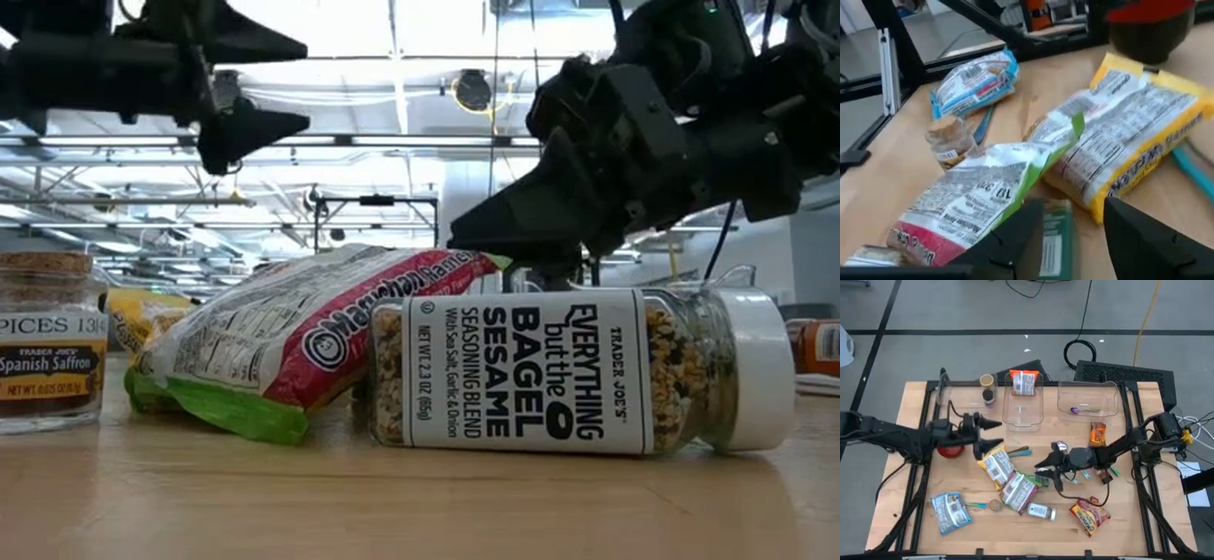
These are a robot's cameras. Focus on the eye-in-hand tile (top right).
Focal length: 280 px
Which way should the end effector shift to line up with the yellow-edged printed food pouch near (x=1140, y=132), left or right?
right

How far does the arm still need to advance before the fingertips are even with the thin green stick near (x=1054, y=260) (cm)?
2.1

Tell me the sideways offset of the thin green stick near (x=1054, y=260) relative to the end effector. Report lengths in cm. Use signs: + is right.
-0.6

how far till the fingertips are even with the yellow-edged printed food pouch near (x=1140, y=132)
Report lengths in cm.
10.6

Compute the up-down displacement of the thin green stick near (x=1054, y=260) from the gripper's pointing axis in the tool frame. Report lengths in cm. Count up as positive.
-4.3

